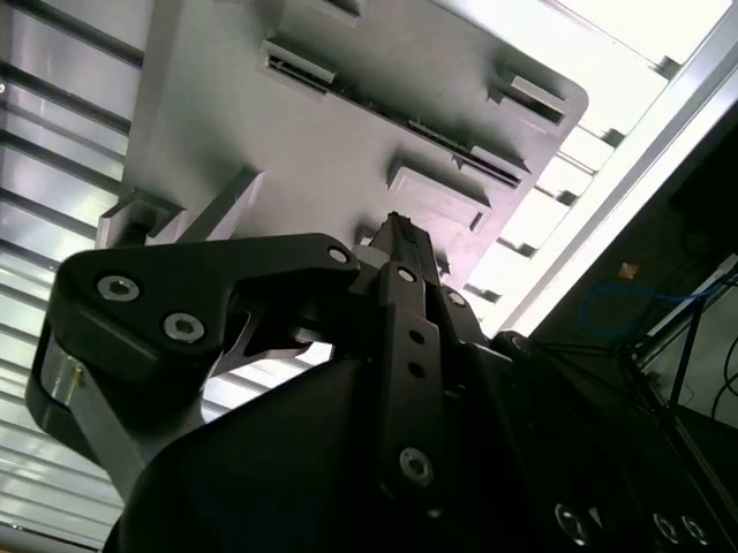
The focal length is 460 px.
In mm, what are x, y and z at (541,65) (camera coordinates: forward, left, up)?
(227, -87, 104)

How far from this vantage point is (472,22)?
22.0cm

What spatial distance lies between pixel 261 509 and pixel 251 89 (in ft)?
0.739

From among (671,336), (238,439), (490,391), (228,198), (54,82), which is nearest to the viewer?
(238,439)

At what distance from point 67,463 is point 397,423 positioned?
492mm

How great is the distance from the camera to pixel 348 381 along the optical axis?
8.6 centimetres

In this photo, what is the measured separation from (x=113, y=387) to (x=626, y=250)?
1308mm

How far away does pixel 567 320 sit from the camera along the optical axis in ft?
4.229

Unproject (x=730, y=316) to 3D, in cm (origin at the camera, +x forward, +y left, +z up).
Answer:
(113.7, -91.4, -11.0)

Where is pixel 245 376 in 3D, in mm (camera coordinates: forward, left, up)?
(359, 97, -81)

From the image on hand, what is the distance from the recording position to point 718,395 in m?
1.280

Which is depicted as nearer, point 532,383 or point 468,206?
point 532,383

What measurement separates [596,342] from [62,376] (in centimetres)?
144.9

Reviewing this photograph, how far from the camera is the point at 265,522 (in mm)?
57

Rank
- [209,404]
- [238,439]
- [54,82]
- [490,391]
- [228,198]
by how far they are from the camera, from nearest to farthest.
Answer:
1. [238,439]
2. [490,391]
3. [228,198]
4. [54,82]
5. [209,404]

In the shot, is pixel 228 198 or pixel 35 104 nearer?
pixel 228 198

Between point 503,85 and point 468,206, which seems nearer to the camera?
point 503,85

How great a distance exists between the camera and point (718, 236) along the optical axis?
1.117 meters

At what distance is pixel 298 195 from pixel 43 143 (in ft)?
0.509

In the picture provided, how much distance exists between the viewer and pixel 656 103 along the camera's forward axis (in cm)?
23.7

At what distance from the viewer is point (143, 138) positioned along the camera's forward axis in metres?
0.257

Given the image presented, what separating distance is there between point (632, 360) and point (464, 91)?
121.8cm

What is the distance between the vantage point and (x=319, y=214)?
0.896ft
